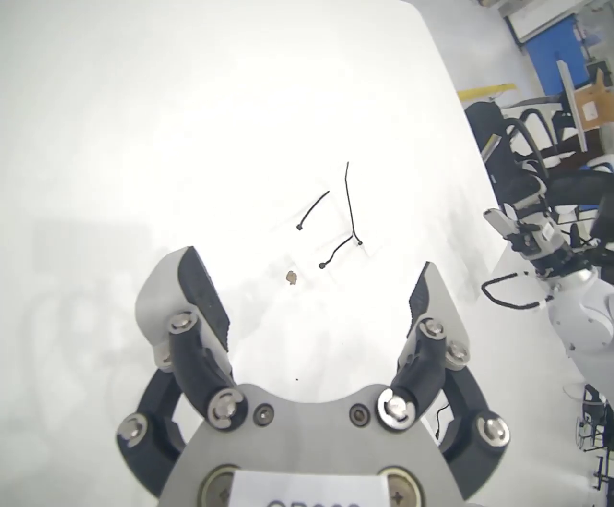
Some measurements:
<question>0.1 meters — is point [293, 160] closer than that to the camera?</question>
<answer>No</answer>
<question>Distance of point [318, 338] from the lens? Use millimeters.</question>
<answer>235 millimeters</answer>
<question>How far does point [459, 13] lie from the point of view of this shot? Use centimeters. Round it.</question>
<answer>250 centimeters</answer>
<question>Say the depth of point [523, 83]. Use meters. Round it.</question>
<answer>3.27 meters</answer>
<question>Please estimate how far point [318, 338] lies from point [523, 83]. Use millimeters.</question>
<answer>5309 millimeters</answer>
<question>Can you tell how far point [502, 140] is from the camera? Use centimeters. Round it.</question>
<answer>96 centimeters</answer>
